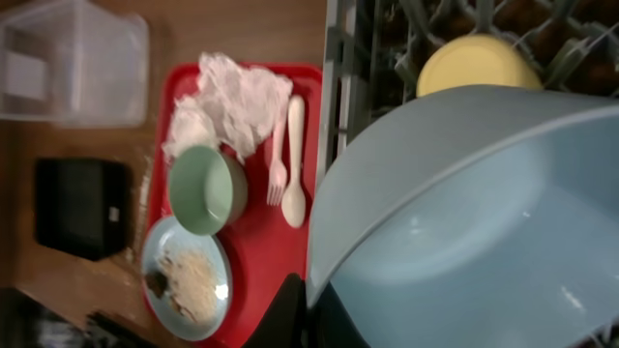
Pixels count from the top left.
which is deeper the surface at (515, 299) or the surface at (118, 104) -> the surface at (118, 104)
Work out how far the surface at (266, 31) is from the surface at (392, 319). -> around 37.9 cm
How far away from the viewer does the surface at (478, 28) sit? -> around 27.9 cm
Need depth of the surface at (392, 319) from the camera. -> around 13.2 cm
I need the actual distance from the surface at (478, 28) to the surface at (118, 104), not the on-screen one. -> around 52.2 cm
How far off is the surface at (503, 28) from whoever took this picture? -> around 27.4 cm
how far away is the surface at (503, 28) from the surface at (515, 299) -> around 24.9 cm
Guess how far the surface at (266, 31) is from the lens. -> around 40.7 cm
